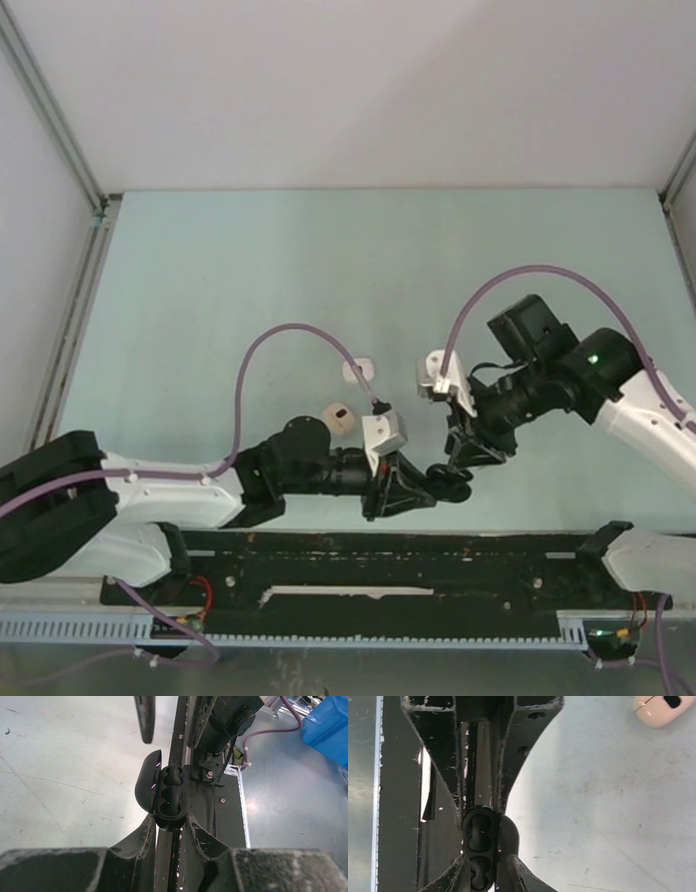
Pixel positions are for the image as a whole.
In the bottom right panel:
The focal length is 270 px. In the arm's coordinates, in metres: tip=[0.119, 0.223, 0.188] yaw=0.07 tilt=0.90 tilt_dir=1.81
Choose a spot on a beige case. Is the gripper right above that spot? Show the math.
Beige case: at (664, 700)
Where the gripper would land: (500, 852)
Offset right in the image ~ 0.146 m
Offset up in the image ~ 0.142 m
Image right, in the arm's axes = (cos(yaw), sin(yaw)) = (cos(0.07), sin(0.07)) = (0.998, 0.070)
Image up, in the arm's axes = (-sin(yaw), cos(yaw)) = (-0.070, 0.998)
Move = offset right * image right + offset up * image up = 0.146 * (0.998, 0.070) + 0.142 * (-0.070, 0.998) = (0.136, 0.152) m
Target = tip + move = (0.119, 0.223) + (0.136, 0.152) = (0.255, 0.375) m
Distance to move = sqrt(0.136**2 + 0.152**2) = 0.204 m
Lined up (within 0.02 m)? 0.204 >= 0.02, so no
